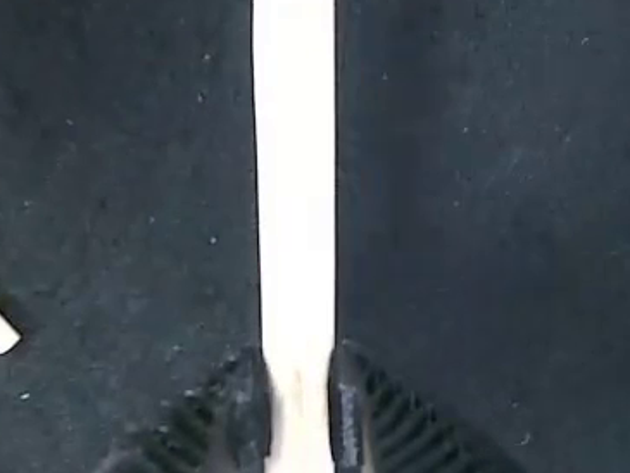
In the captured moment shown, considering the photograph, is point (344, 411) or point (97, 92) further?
point (97, 92)

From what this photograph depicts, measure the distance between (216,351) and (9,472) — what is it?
46mm

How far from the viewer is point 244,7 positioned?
0.482 ft

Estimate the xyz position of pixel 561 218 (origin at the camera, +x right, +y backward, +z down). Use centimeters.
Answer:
(5.2, -16.4, -0.4)

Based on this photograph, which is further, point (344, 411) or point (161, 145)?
point (161, 145)

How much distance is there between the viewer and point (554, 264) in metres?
0.17

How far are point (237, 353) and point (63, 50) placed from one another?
0.07 meters

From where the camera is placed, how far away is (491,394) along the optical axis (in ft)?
0.55

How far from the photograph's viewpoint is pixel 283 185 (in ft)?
0.50

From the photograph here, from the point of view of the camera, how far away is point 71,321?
0.15 meters

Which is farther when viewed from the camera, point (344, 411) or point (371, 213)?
point (371, 213)

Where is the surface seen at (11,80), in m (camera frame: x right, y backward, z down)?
(-0.054, -0.143, -0.027)

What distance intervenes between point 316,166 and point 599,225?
6.3cm

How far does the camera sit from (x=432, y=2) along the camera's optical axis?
0.15 meters

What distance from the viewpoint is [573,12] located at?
0.512 ft

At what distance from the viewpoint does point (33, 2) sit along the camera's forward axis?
14.1 centimetres

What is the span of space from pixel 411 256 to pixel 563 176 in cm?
3.6

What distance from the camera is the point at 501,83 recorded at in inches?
6.17

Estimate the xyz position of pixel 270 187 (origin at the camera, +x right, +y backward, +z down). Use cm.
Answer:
(-0.9, -15.2, -0.9)

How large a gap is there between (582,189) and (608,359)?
0.130 feet

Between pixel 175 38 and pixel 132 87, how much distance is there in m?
0.01
